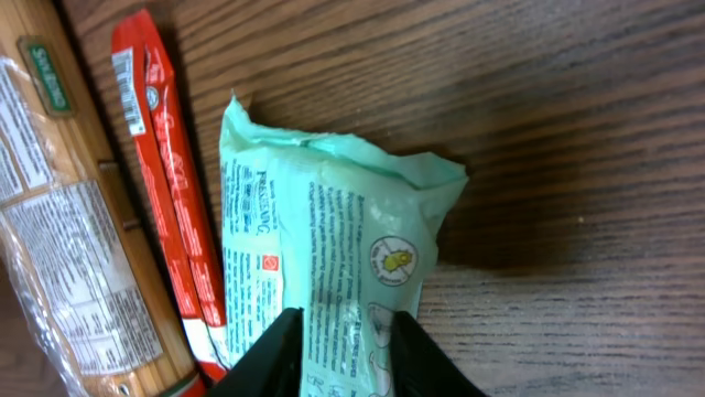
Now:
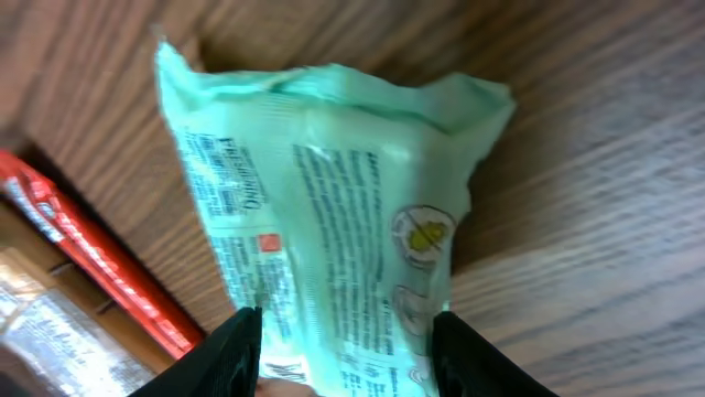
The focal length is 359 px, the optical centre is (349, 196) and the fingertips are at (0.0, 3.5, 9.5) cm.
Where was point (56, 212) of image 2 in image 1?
[160, 102]
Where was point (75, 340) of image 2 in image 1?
[89, 245]
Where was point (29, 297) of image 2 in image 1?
[66, 178]
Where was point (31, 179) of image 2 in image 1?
[153, 60]
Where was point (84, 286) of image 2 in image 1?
[122, 194]
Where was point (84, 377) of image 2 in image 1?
[76, 291]
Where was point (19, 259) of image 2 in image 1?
[75, 135]
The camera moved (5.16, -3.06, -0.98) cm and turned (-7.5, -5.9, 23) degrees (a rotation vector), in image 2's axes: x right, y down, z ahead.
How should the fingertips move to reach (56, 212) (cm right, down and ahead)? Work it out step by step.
In image 1: (160, 102)
Lens distortion: small
Corrected for the turn = (160, 102) rotated by (7.5, 5.9, -23) degrees = (170, 131)
Parallax in x = 170 - 56 = 114 px
Pixels from centre = 170 - 349 = -179 px
Depth = (focal length * move right - pixels from centre * move ahead) / parallax = (359 * 5.16 - (-179) * (-0.98)) / 114 = (1852.44 - 175.42) / 114 = 1677.02 / 114 = 14.7 cm
Right of the camera: about -12.2 cm
Down from the camera: about 0.6 cm
Offset = (right, down, depth) - fingertips = (-12.2, 0.6, 14.7) - (0.0, 3.5, 9.5) = (-12.2, -2.9, 5.2) cm
Is that point where the fingertips would close? no
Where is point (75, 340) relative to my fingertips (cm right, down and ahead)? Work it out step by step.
In image 1: (89, 245)
Lens distortion: small
Corrected for the turn = (89, 245) rotated by (7.5, 5.9, -23) degrees = (173, 280)
Parallax in x = 173 - 75 = 98 px
Pixels from centre = 173 - 349 = -176 px
Depth = (focal length * move right - pixels from centre * move ahead) / parallax = (359 * 5.16 - (-176) * (-0.98)) / 98 = (1852.44 - 172.48) / 98 = 1679.96 / 98 = 17.1 cm
Right of the camera: about -13.2 cm
Down from the camera: about 6.9 cm
Offset = (right, down, depth) - fingertips = (-13.2, 6.9, 17.1) - (0.0, 3.5, 9.5) = (-13.2, 3.4, 7.6) cm
Is that point where the fingertips would close? no
